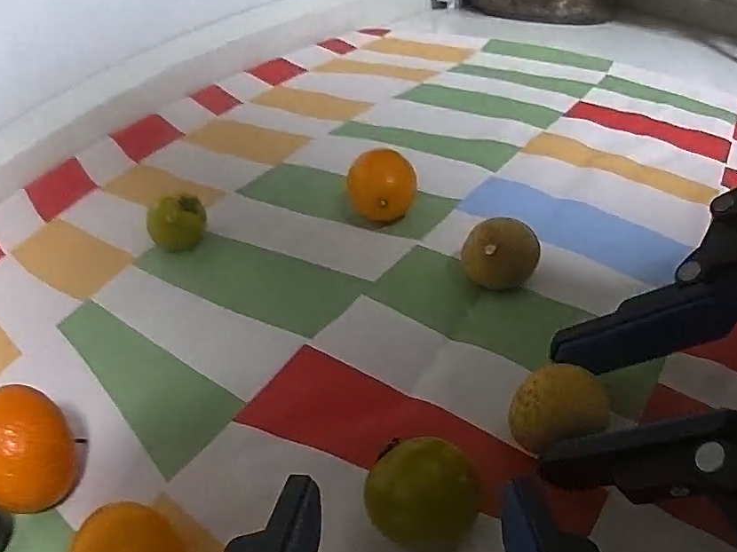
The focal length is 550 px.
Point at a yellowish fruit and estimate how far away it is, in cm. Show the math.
Location: (557, 404)
Edges: (508, 422), (604, 388)
Apparent span = √((604 − 508)² + (422 − 388)²) = 102 px
Actual span ≈ 2.8 cm
Distance = focal length × actual span / apparent span = 550 × 2.8 / 102 = 15.1 cm
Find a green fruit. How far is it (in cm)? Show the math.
Location: (423, 487)
Edges: (382, 456), (467, 533)
Apparent span = √((467 − 382)² + (533 − 456)²) = 115 px
Actual span ≈ 2.8 cm
Distance = focal length × actual span / apparent span = 550 × 2.8 / 115 = 13.4 cm
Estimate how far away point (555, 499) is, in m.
0.142
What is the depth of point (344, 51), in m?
0.446
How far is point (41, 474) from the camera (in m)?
0.132
